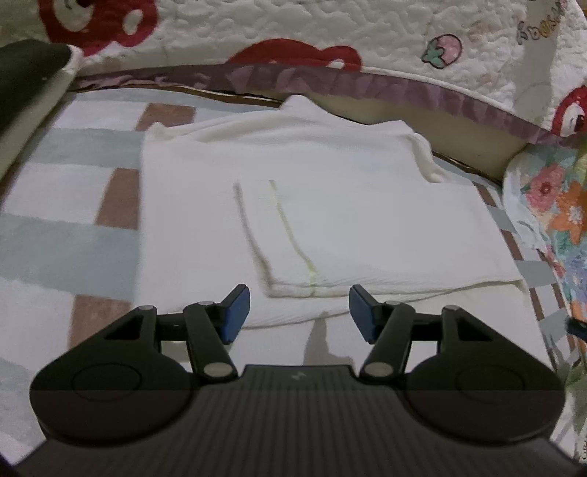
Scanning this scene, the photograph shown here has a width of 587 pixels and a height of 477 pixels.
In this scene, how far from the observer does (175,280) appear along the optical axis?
0.619ft

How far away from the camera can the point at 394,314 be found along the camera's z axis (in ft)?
0.309

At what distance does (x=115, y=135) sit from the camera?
0.259 metres

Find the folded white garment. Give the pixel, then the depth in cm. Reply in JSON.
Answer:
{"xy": [330, 228], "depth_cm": 26.2}

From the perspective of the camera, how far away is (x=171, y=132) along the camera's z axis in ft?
0.886

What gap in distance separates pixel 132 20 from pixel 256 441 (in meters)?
0.443

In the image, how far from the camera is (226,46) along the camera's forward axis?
313mm

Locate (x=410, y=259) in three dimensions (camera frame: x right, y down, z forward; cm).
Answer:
(12.1, 3.3, 27.4)

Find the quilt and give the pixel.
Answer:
(542, 26)

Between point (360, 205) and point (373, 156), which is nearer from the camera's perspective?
point (360, 205)

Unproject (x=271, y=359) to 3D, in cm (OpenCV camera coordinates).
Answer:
(-1.8, 9.7, 18.7)

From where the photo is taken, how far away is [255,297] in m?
0.201

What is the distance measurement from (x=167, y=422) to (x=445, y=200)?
1.417 ft

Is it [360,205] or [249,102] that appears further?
[249,102]

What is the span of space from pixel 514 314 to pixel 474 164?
380 millimetres

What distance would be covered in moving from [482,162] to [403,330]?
25.64 inches

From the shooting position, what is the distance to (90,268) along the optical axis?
177 mm

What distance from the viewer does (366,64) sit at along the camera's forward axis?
13.87 inches

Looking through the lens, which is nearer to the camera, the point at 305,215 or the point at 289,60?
the point at 305,215
